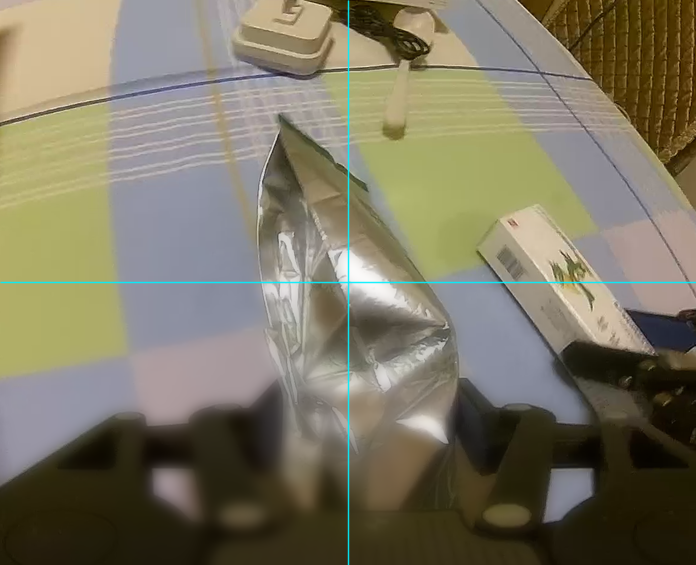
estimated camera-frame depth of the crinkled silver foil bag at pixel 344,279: 5.5 inches.
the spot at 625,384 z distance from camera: 6.5 inches.
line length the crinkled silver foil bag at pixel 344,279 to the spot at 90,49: 11.0 inches.
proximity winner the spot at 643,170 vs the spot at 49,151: The spot at 49,151.
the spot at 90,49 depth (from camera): 10.2 inches.
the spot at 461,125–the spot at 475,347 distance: 6.6 inches.
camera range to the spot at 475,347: 8.4 inches.
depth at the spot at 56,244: 7.5 inches.
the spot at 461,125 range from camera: 11.7 inches.
